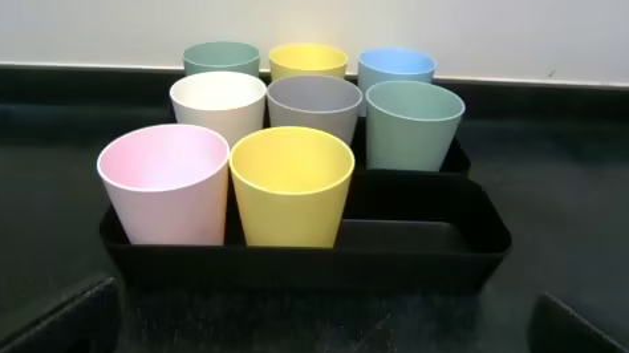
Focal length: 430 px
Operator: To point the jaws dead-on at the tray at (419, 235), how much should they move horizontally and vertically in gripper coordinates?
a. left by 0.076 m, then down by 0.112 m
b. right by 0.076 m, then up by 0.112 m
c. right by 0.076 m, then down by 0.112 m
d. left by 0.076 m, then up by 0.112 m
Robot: c
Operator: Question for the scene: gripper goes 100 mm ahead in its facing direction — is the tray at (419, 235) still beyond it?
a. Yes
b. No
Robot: a
